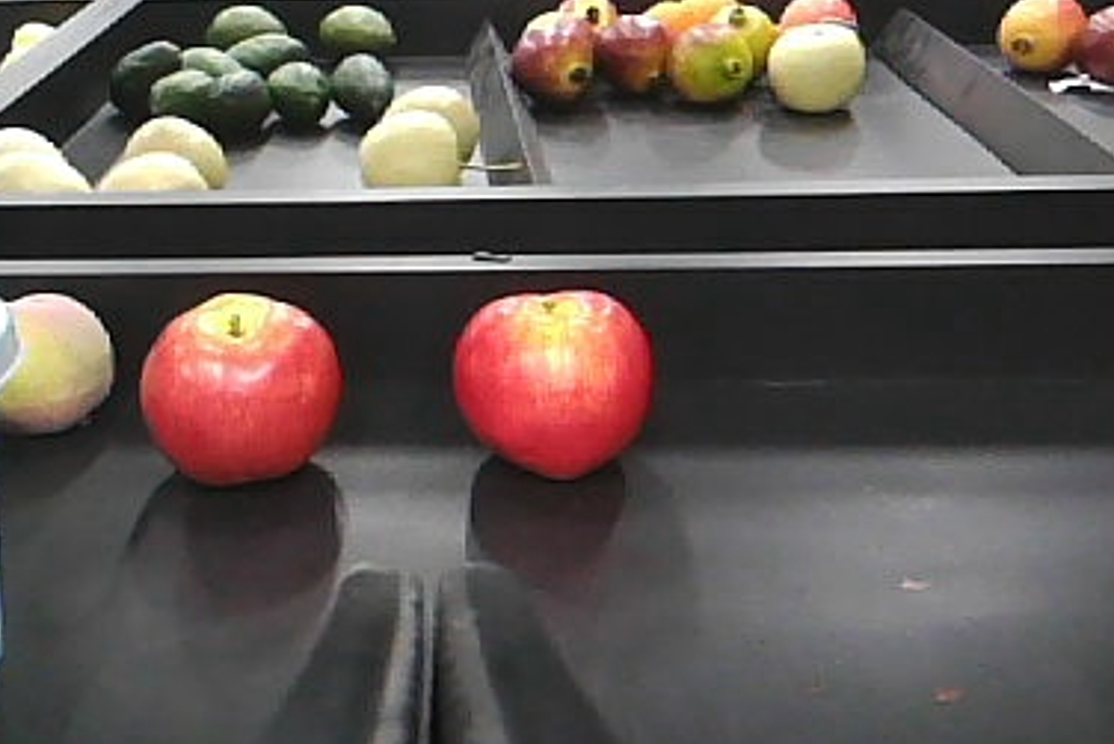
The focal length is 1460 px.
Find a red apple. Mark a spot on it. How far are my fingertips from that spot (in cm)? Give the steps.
Where the fingertips would meet: at (423, 676), depth ≈ 12.0 cm
Red apple: at (244, 369), depth ≈ 69.5 cm
Ahead = object depth - fingertip depth = 69.5 - 12.0 = 57.5 cm
Right of the fingertips ≈ -8.5 cm
Down from the fingertips ≈ -0.2 cm
Total distance = √(ahead² + right² + down²) = √(57.5² + (-8.5)² + (-0.2)²) = 58.1 cm
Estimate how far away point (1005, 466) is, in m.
0.730
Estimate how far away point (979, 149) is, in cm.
122.8
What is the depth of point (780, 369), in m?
0.830
